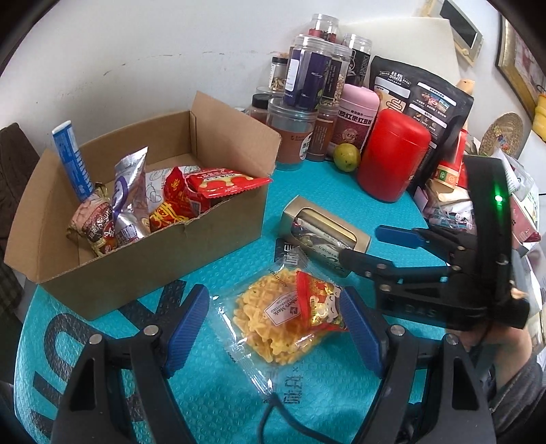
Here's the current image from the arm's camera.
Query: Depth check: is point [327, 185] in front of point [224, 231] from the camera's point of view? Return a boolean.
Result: False
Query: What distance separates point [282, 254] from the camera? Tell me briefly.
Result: It's about 24.0 cm away.
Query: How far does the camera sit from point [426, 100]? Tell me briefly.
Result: Roughly 25.5 cm.
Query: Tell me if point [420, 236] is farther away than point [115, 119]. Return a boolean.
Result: False
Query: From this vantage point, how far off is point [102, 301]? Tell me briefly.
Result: I'd say 14.0 cm.
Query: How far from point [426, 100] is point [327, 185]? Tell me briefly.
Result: My estimate is 27.5 cm.
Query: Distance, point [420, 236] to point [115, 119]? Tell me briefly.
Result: My estimate is 74.4 cm.
